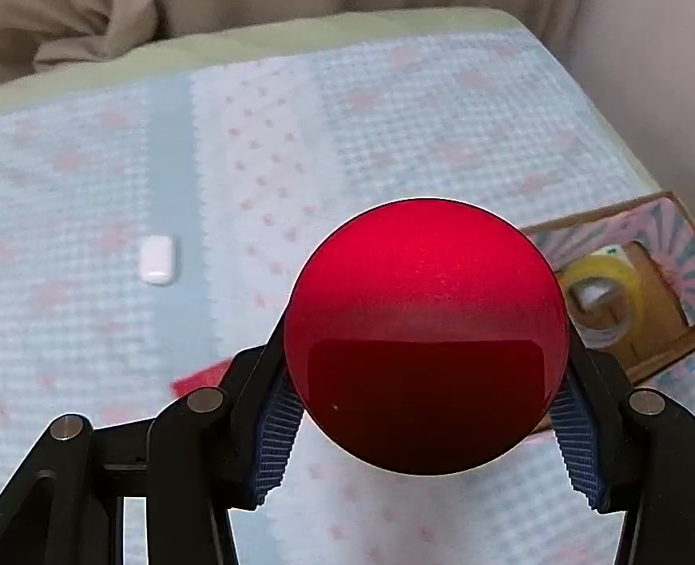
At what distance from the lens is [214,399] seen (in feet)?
0.275

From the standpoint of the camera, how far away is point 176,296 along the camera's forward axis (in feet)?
1.678

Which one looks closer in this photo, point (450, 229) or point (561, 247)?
point (450, 229)

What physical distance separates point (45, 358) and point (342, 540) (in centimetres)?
35.6

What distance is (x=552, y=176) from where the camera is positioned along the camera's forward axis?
574 millimetres

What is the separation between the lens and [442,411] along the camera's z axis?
81mm

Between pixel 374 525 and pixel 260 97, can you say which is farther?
pixel 260 97

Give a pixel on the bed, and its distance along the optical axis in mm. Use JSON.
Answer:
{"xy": [29, 214], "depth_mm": 548}

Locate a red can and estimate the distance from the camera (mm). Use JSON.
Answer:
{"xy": [426, 334], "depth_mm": 82}

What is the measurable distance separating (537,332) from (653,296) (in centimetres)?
51.9

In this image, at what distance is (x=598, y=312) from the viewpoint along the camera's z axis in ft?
1.552

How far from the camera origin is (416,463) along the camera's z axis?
0.271 ft

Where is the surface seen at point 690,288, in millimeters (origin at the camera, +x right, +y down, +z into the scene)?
(373, 24, 449)

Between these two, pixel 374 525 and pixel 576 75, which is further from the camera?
pixel 576 75

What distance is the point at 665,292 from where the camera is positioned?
1.609 feet

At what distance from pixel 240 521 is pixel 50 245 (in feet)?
1.257

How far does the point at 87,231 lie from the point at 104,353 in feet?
0.520

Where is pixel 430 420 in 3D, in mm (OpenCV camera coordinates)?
(13, 24, 82)

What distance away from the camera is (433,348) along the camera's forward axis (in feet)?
0.267
